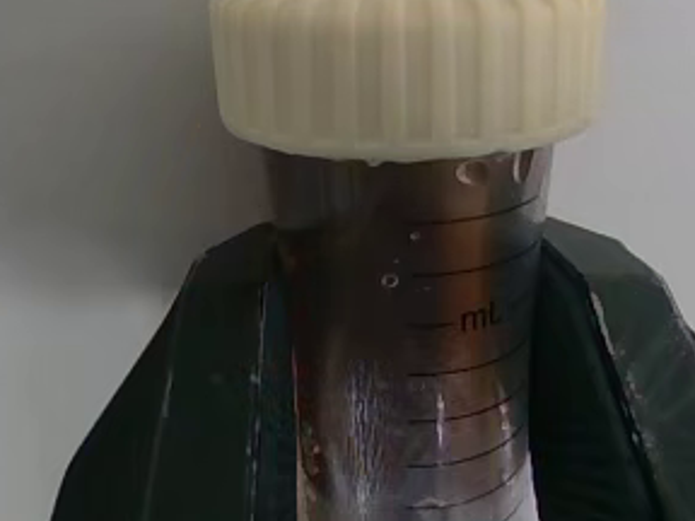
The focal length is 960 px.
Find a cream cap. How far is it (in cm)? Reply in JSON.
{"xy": [411, 54], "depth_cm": 7.0}
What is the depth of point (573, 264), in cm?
8.2
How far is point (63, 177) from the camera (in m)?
0.10
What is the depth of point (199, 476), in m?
0.06
